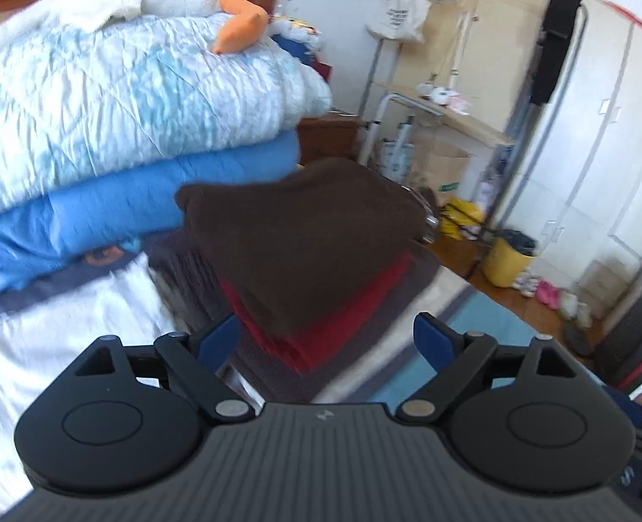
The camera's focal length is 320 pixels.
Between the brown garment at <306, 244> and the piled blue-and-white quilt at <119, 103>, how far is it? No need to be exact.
The real-world distance between the piled blue-and-white quilt at <119, 103> and the brown garment at <306, 244> is approximately 31 centimetres.
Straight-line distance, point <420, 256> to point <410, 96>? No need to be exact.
Point <410, 96> lies at a distance from point <420, 256> of about 90 centimetres.
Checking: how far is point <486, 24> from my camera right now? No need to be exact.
Relative to the camera, point <486, 24> sits at a depth of 126 centimetres.
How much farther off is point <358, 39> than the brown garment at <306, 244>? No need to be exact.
How much farther point <358, 39> is than the brown garment at <306, 244> from the camera: 107 centimetres.
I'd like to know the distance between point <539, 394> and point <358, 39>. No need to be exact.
The real-world distance between point <539, 394> and point <358, 39> is approximately 177 centimetres.
